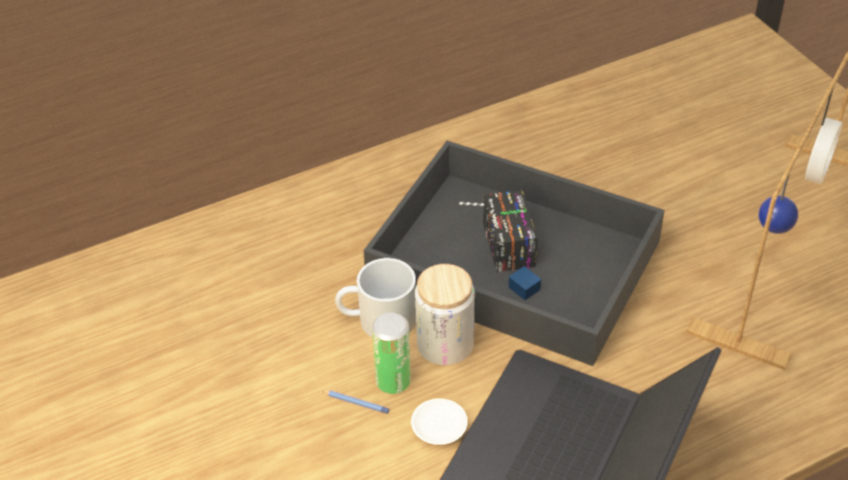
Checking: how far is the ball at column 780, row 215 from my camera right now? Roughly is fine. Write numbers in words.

one hundred eighty centimetres

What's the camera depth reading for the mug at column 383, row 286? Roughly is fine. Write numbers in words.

two hundred centimetres

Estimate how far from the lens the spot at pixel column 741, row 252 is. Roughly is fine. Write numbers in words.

two hundred nine centimetres

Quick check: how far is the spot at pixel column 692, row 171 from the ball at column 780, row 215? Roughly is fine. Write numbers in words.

forty-four centimetres

